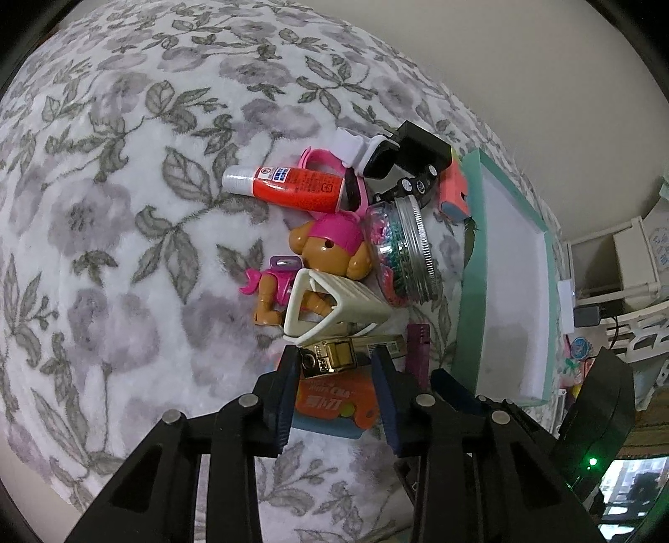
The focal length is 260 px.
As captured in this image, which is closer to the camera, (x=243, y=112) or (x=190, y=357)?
(x=190, y=357)

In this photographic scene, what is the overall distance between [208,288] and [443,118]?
35.7cm

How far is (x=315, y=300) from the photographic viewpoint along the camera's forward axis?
13.4cm

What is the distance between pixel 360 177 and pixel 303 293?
10.2 cm

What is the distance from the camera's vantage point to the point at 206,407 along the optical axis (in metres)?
0.12

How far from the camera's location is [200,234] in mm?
139

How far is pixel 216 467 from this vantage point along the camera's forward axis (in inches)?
1.84

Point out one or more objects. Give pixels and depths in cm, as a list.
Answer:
- gold harmonica (343, 355): 11.9 cm
- green-rimmed white tray (472, 292): 21.2 cm
- purple lighter (418, 355): 18.0 cm

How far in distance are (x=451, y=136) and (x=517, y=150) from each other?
0.891 ft

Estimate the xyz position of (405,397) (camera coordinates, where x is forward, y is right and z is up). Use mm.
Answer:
(78, 24, -37)

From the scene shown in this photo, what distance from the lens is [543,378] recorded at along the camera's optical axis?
10.68 inches

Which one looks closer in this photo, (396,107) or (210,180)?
(210,180)

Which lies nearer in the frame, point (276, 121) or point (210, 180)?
point (210, 180)

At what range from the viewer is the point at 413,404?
0.240 feet

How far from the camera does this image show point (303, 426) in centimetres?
13.1

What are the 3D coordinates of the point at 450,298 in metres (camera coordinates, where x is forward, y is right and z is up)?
(0.219, 0.108, -0.011)

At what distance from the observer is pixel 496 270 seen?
0.856 feet

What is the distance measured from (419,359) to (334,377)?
0.07 m
